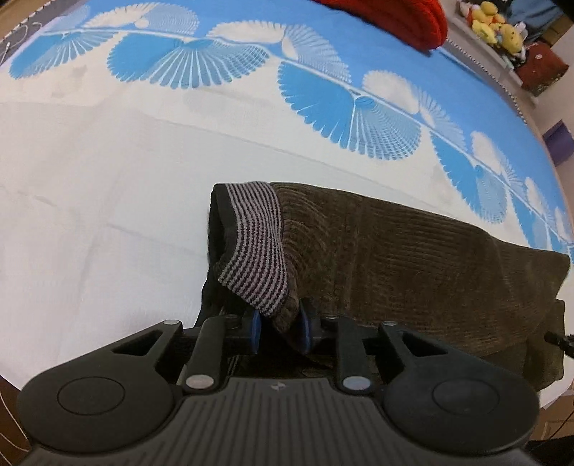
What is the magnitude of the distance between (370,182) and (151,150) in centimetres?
26.4

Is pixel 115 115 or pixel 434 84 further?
pixel 434 84

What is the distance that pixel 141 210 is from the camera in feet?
0.756

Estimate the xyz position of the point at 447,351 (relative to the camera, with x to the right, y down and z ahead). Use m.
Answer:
(0.054, 0.036, 0.069)

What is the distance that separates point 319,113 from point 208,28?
27.6 cm

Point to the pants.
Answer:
(412,258)

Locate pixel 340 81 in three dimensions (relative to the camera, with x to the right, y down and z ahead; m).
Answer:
(0.102, -0.270, 0.390)

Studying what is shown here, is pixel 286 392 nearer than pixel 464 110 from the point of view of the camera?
Yes

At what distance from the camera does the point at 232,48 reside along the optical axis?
0.348 metres

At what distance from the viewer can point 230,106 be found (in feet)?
0.994

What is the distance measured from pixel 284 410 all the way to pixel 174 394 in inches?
1.08

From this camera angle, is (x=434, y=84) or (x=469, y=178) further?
(x=434, y=84)

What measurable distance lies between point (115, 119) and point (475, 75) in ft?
4.119

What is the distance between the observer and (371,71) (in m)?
0.438

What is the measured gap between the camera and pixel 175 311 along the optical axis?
21.1 cm

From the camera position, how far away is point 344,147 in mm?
332

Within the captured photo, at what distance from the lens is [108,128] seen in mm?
245

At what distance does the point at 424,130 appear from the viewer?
0.417 metres
